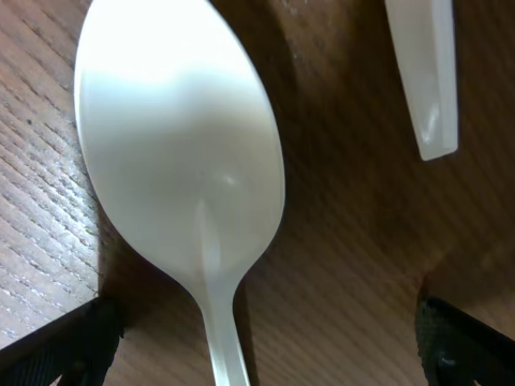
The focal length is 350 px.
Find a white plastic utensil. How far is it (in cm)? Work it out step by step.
Position in the image: (178, 129)
Edge pixels: (103, 205), (282, 171)
Size in the image = sqrt((282 - 103)**2 + (205 - 171)**2) = 182 px
Actual size ~ 3.9 cm
Distance from the camera = focal length * actual size / size in the image = 350 * 3.9 / 182 = 7.5 cm
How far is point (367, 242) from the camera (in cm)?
8.9
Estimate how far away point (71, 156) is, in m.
0.077
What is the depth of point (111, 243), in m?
0.086
